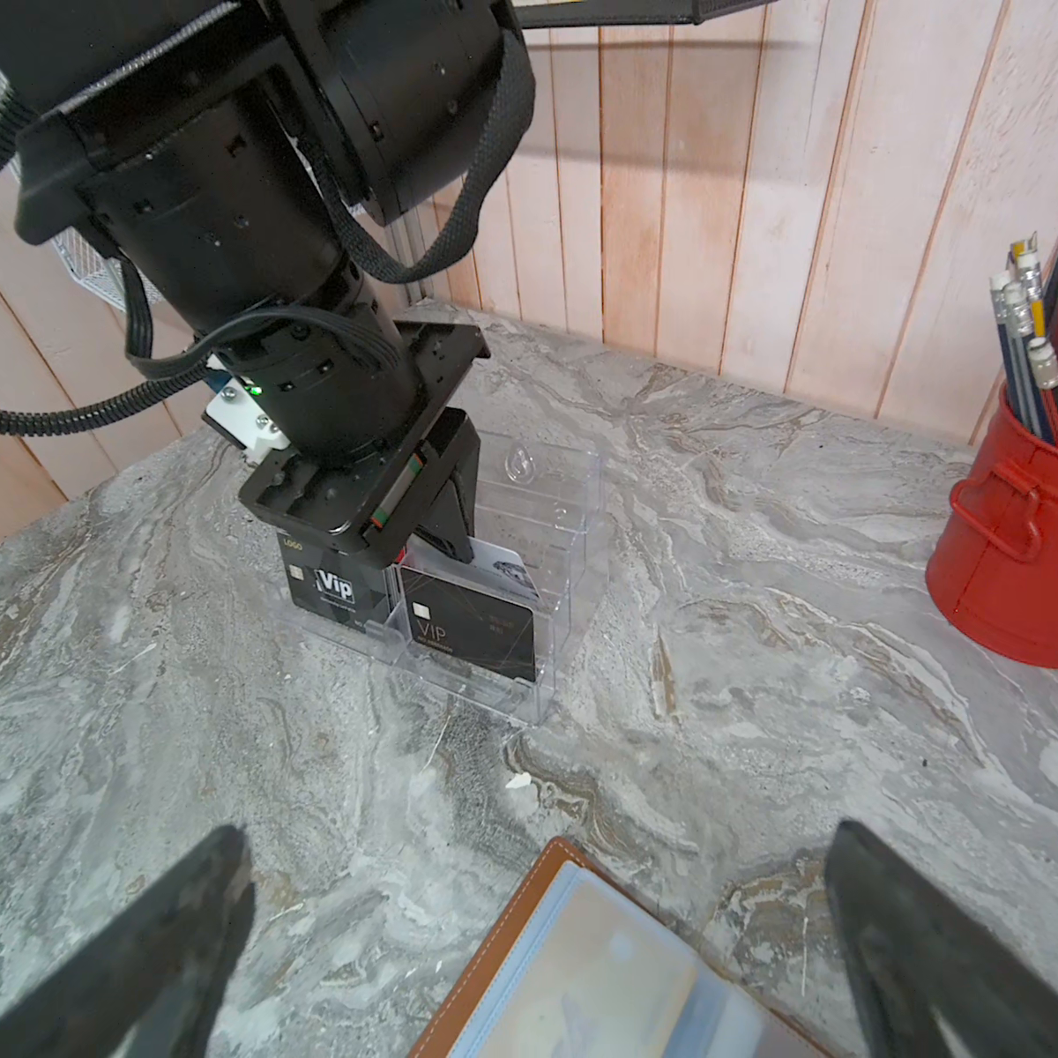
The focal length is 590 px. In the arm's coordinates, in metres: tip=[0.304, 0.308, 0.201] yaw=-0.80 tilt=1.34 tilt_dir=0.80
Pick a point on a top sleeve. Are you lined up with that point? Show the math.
Top sleeve: at (608, 981)
Going straight down, the gripper lands: below the picture
Offset right in the picture ≈ 0.007 m
Offset up in the picture ≈ 0.026 m
Picture right, in the arm's axes = (cos(yaw), sin(yaw)) = (cos(-0.80), sin(-0.80)) = (0.697, -0.717)
Picture up, in the arm's axes = (-sin(yaw), cos(yaw)) = (0.717, 0.697)
Move = offset right · picture right + offset up · picture up = 0.007 · (0.697, -0.717) + 0.026 · (0.717, 0.697) = (0.024, 0.013) m
Target = tip + move = (0.304, 0.308) + (0.024, 0.013) = (0.328, 0.321) m
Distance to move = √(0.024² + 0.013²) = 0.027 m
Lined up (within 0.02 m)? 0.027 ≥ 0.02, so no
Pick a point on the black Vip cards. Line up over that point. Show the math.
Black Vip cards: at (467, 631)
Going straight down, the gripper lands: below the picture
Offset right in the picture ≈ -0.056 m
Offset up in the picture ≈ 0.180 m
Picture right, in the arm's axes = (cos(yaw), sin(yaw)) = (cos(-0.80), sin(-0.80)) = (0.697, -0.717)
Picture up, in the arm's axes = (-sin(yaw), cos(yaw)) = (0.717, 0.697)
Move = offset right · picture right + offset up · picture up = -0.056 · (0.697, -0.717) + 0.180 · (0.717, 0.697) = (0.090, 0.166) m
Target = tip + move = (0.304, 0.308) + (0.090, 0.166) = (0.394, 0.474) m
Distance to move = √(0.090² + 0.166²) = 0.189 m
Already lined up (within 0.02 m)? 0.189 ≥ 0.02, so no
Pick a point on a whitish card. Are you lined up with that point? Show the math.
Whitish card: at (504, 562)
Going straight down, the gripper lands: below the picture
Offset right in the picture ≈ -0.026 m
Offset up in the picture ≈ 0.177 m
Picture right, in the arm's axes = (cos(yaw), sin(yaw)) = (cos(-0.80), sin(-0.80)) = (0.697, -0.717)
Picture up, in the arm's axes = (-sin(yaw), cos(yaw)) = (0.717, 0.697)
Move = offset right · picture right + offset up · picture up = -0.026 · (0.697, -0.717) + 0.177 · (0.717, 0.697) = (0.109, 0.142) m
Target = tip + move = (0.304, 0.308) + (0.109, 0.142) = (0.413, 0.450) m
Distance to move = √(0.109² + 0.142²) = 0.179 m
Lined up (within 0.02 m)? 0.179 ≥ 0.02, so no
